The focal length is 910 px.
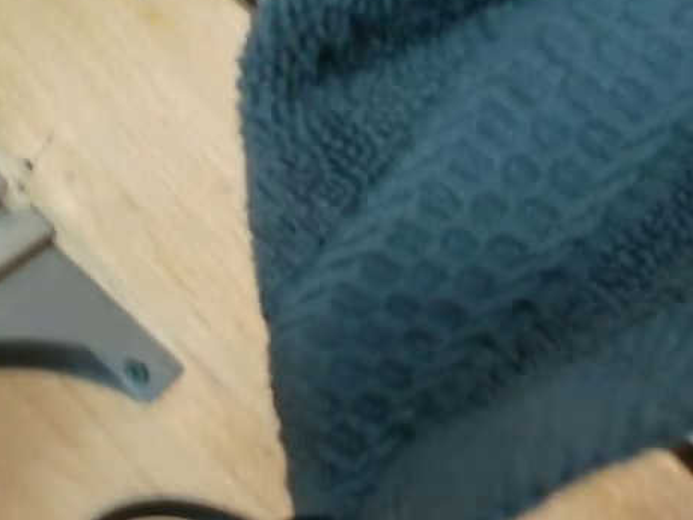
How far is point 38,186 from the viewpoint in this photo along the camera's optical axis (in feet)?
1.000

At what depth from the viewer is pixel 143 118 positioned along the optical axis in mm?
276

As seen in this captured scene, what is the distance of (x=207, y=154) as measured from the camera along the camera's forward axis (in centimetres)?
27.5

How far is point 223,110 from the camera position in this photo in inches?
10.42

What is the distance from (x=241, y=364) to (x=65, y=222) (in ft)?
0.250

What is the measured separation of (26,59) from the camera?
0.280 metres

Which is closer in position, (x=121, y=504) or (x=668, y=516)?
(x=668, y=516)

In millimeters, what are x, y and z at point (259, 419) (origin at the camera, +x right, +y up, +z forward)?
(-31, -57, 326)

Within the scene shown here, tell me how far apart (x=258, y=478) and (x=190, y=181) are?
12.3cm

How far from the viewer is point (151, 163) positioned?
0.284 m

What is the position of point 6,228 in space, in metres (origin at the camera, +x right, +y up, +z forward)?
(-0.114, 0.011, 0.308)

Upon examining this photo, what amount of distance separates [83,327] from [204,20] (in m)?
0.127

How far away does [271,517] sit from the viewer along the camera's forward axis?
0.351m

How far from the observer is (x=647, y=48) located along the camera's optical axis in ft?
0.547

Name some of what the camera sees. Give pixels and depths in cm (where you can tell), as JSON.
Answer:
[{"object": "metal bracket", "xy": [35, 315]}, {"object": "wooden table", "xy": [35, 98], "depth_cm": 28.6}]

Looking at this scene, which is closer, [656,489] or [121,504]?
[656,489]

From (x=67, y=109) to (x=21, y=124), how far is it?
0.020 metres
